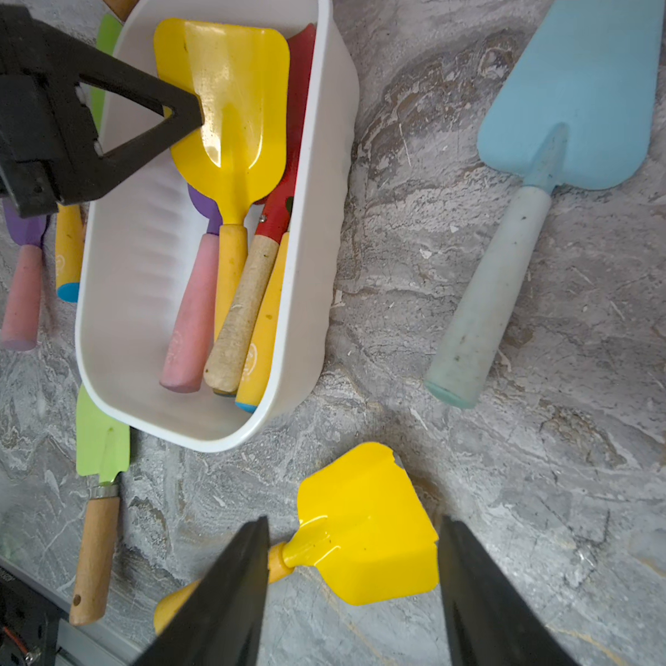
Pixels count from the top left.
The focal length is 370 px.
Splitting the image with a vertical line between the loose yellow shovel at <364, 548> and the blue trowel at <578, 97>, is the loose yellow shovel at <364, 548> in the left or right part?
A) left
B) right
A)
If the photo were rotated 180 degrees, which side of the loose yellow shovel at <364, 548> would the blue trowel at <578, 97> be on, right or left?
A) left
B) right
A)
